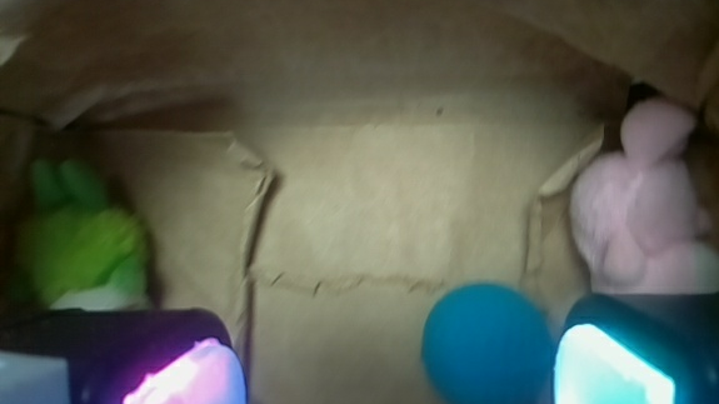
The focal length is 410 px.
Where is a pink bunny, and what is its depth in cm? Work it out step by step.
Position in the image: (640, 220)
Opposite edges: (571, 221), (694, 192)
Size in pixels = sqrt((694 - 571)^2 + (221 - 192)^2) = 126 px
True size ≈ 3.8 cm
Depth = focal length * true size / size in pixels = 410 * 3.8 / 126 = 12.4 cm
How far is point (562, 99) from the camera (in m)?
0.17
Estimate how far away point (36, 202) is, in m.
0.14
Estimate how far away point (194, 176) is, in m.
0.17
